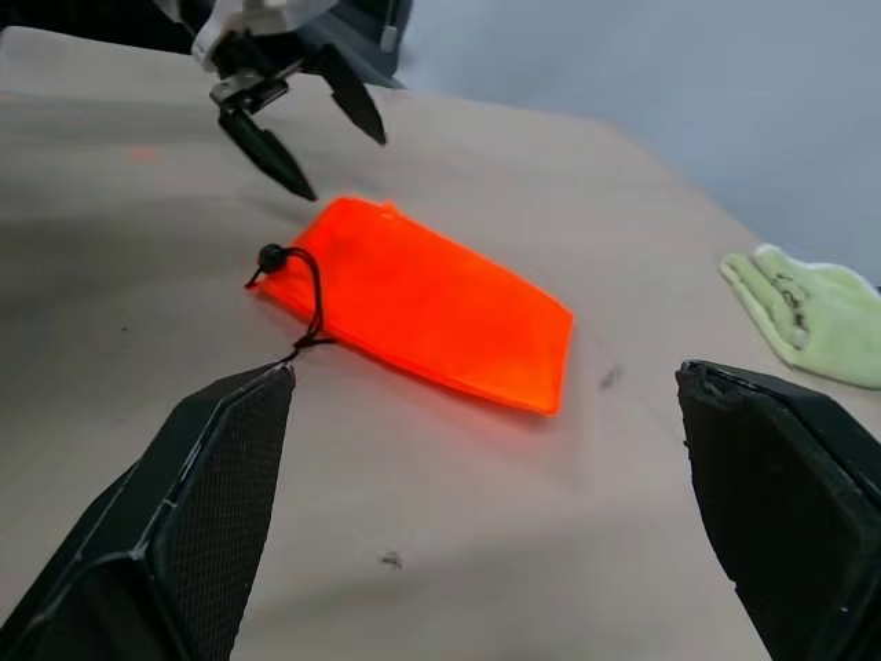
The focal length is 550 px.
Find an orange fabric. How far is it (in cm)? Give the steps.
Location: (415, 299)
Edge pixels: (297, 238), (563, 371)
Size in pixels = sqrt((563 - 297)^2 + (371 - 238)^2) = 297 px
True size ≈ 19.0 cm
Depth = focal length * true size / size in pixels = 550 * 19.0 / 297 = 35.2 cm
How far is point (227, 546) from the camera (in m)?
0.070
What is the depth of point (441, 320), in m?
0.330
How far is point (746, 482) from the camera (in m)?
0.077
